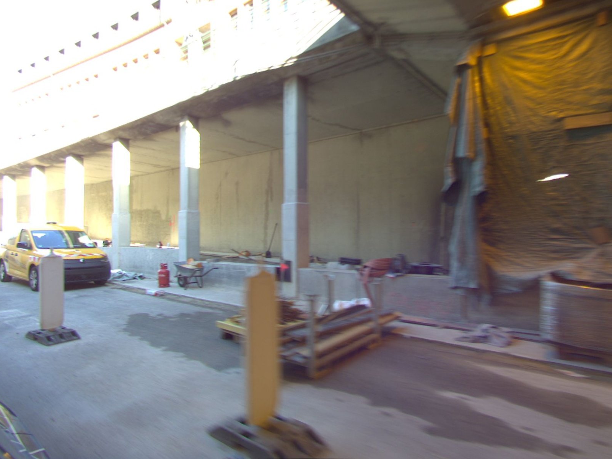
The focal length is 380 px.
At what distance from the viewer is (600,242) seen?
4788 mm

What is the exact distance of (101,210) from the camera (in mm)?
24485

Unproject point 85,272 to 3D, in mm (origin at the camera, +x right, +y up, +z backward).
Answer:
(-5795, -1112, -10073)

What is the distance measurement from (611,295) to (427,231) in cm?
751

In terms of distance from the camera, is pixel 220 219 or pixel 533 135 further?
pixel 220 219

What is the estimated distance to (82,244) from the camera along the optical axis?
11.1 m

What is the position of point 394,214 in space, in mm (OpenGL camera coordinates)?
(2786, 460, -11937)

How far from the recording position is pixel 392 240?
11988 mm

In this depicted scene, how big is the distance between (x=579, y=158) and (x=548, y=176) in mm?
415

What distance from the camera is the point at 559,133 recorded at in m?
5.11

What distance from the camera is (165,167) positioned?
19214 mm

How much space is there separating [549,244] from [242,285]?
255 inches

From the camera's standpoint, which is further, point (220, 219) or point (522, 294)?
point (220, 219)

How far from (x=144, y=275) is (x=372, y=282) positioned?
27.5 feet

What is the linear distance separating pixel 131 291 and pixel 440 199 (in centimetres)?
883

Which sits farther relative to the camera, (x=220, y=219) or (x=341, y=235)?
(x=220, y=219)

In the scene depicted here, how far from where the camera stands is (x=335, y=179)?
1341 cm

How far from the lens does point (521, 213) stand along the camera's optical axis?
214 inches

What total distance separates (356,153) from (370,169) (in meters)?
0.78

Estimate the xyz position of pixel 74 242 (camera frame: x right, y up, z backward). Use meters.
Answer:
(-7.30, -0.39, -12.11)

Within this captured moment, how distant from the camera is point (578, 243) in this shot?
16.2 feet

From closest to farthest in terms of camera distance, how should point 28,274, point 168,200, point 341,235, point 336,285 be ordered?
point 336,285 < point 28,274 < point 341,235 < point 168,200

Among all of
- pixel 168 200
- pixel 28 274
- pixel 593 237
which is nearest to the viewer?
pixel 593 237
